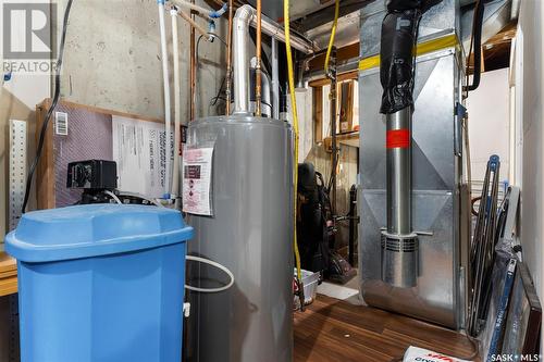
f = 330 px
* **more distant: the white pvc pipe at pixel 176,104 or pixel 48,299:** the white pvc pipe at pixel 176,104
* **the yellow tape on duct at pixel 418,50 depth:** 6 ft
* **pixel 374,94 distance from lens:** 6 ft
* **pixel 313,2 depth:** 6 ft
* **pixel 13,24 depth value:** 4 ft
* **distance the blue lid at pixel 93,231 to the white pvc pipe at pixel 176,104:** 3 ft
* **pixel 13,24–the yellow tape on duct at pixel 418,50 distance:** 6 ft
